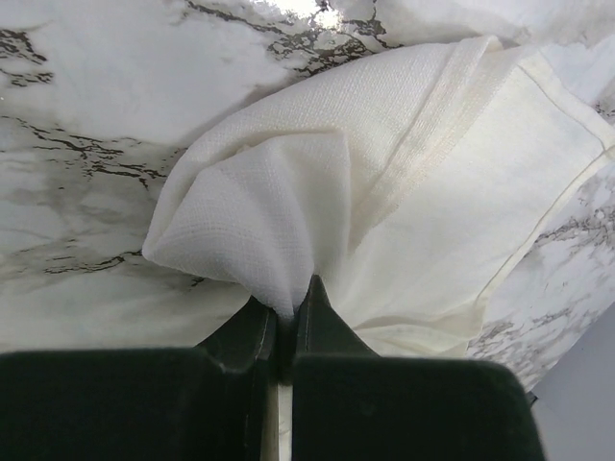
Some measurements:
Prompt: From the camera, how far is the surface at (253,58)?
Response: about 10 cm

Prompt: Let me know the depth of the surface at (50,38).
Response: about 8 cm

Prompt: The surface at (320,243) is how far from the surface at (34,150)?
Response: about 9 cm

